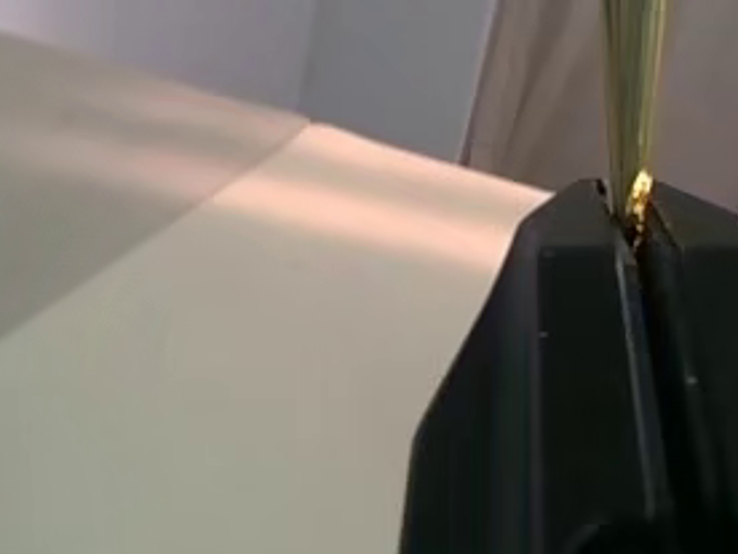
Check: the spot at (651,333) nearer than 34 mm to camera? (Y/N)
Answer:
N
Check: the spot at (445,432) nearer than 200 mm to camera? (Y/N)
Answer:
Y
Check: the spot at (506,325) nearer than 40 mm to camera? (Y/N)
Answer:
N
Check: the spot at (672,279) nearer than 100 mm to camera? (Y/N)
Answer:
Y
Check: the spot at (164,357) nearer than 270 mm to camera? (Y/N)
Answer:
N
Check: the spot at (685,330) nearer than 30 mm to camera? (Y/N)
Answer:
N
